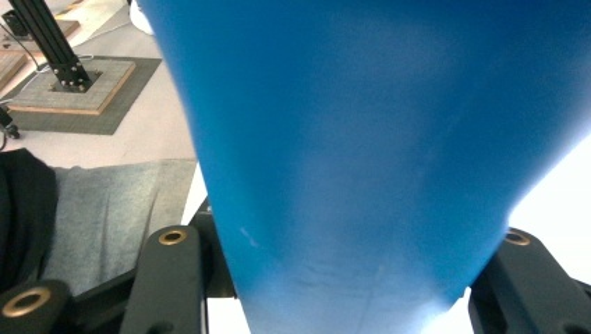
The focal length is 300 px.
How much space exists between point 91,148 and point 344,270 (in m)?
1.35

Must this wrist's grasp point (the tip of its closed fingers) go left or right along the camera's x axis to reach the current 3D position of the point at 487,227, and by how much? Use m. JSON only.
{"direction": "right", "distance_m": 0.027}

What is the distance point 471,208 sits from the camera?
0.05 metres

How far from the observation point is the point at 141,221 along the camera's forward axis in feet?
1.18

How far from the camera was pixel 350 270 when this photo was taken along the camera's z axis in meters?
0.06

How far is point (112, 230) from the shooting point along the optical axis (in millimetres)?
344

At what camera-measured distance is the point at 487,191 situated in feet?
0.16

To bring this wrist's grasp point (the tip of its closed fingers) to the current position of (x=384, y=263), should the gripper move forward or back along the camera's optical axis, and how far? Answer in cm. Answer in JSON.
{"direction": "back", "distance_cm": 5.3}

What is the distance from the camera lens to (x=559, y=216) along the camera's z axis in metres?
0.25

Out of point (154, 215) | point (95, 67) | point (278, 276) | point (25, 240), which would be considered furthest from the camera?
point (95, 67)

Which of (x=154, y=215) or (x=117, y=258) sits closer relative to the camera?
(x=117, y=258)

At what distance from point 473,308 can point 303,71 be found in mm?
73

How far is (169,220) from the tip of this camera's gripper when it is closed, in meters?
0.31

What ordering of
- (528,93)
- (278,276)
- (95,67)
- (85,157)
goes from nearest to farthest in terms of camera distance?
(528,93), (278,276), (85,157), (95,67)

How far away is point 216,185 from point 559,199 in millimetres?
323

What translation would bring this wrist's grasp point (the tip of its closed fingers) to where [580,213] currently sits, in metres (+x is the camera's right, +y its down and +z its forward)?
(0.232, 0.033, 0.142)

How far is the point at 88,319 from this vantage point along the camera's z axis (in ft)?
0.21

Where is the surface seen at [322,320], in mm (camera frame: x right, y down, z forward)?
(7, 38, 74)

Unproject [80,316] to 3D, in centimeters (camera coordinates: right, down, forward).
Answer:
(-4.5, 3.2, 6.3)

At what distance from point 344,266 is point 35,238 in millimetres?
362

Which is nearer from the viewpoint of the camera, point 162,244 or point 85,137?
point 162,244

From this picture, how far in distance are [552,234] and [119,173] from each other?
0.46 metres

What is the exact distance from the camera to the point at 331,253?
58mm

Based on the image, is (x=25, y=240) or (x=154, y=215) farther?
(x=154, y=215)

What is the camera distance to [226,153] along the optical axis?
0.05m

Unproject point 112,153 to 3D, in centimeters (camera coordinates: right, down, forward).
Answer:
(-69.2, -4.8, 114.1)

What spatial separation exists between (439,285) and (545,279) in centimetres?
2.0
